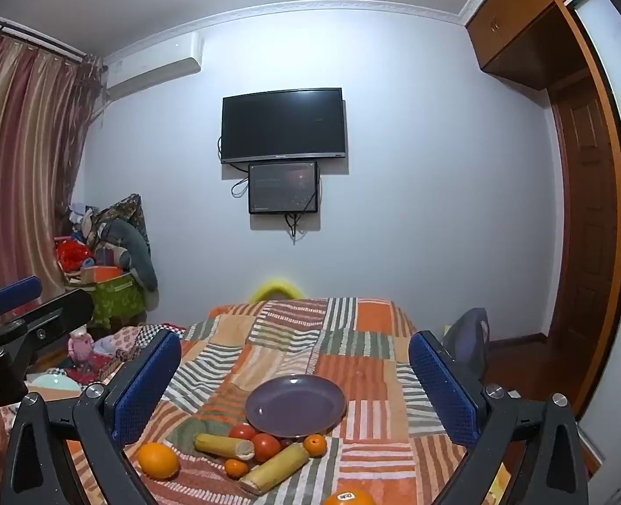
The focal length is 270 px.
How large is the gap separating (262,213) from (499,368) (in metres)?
1.838

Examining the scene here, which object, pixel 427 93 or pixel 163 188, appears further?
pixel 163 188

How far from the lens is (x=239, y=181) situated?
1.548 metres

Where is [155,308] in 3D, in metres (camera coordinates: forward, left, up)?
(1.698, 1.112, -0.399)

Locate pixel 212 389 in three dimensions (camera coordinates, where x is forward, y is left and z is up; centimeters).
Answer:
(51.8, 21.3, -30.5)

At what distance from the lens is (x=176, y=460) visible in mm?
275

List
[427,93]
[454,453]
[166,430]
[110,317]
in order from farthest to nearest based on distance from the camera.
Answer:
1. [427,93]
2. [110,317]
3. [166,430]
4. [454,453]

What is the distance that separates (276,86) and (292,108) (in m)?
0.234

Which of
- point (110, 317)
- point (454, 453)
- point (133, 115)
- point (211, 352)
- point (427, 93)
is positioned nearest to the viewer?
point (454, 453)

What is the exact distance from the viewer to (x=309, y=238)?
156.7 cm

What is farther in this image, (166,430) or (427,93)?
(427,93)

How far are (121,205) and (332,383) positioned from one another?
1741mm

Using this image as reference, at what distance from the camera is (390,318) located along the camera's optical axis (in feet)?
2.732

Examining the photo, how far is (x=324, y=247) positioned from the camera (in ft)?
5.145

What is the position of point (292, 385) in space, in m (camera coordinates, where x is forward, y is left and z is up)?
(0.527, 0.035, -0.281)

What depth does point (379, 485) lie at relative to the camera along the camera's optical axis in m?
0.262

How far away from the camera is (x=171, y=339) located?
0.328 feet

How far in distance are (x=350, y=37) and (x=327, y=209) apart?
120.8 cm

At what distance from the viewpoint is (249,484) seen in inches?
9.81

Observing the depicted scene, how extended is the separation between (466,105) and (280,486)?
2.011 metres

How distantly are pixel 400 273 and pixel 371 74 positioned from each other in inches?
49.30

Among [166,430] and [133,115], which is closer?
[166,430]

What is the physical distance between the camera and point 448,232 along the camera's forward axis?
4.937 feet
